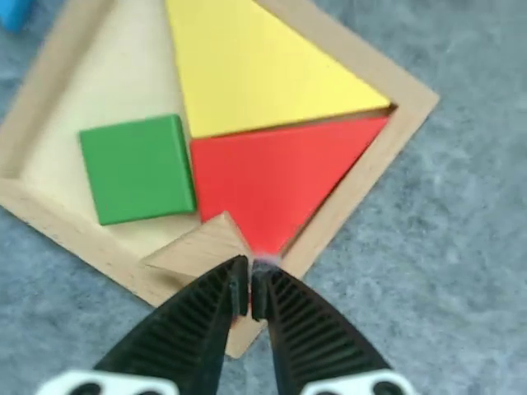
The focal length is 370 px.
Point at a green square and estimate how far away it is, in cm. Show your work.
Location: (136, 160)
Edges: (89, 179), (188, 162)
Size in the image = √((188 − 89)² + (179 − 162)²) = 100 px
Actual size ≈ 3.6 cm
Depth = focal length × actual size / size in the image = 370 × 3.6 / 100 = 13.3 cm
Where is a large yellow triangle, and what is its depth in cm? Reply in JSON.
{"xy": [251, 74], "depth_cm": 12.4}
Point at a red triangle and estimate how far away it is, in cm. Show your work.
Location: (268, 177)
Edges: (287, 128), (301, 227)
Size in the image = √((301 − 287)² + (227 − 128)²) = 100 px
Actual size ≈ 3.5 cm
Depth = focal length × actual size / size in the image = 370 × 3.5 / 100 = 12.9 cm
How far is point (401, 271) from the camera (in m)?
0.14
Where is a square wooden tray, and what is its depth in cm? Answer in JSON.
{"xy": [103, 70], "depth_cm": 13.4}
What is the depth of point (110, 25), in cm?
13.1
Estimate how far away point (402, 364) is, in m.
0.15
